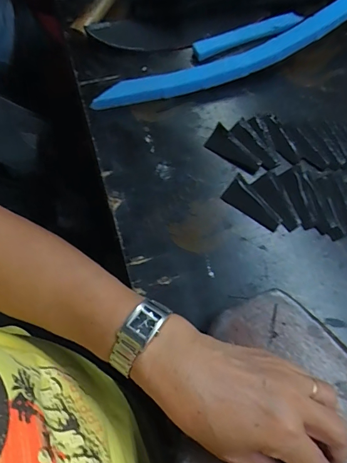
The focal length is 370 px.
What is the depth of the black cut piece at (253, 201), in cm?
37.6
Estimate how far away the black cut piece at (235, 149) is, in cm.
40.3
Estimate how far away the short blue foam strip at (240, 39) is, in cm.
46.6
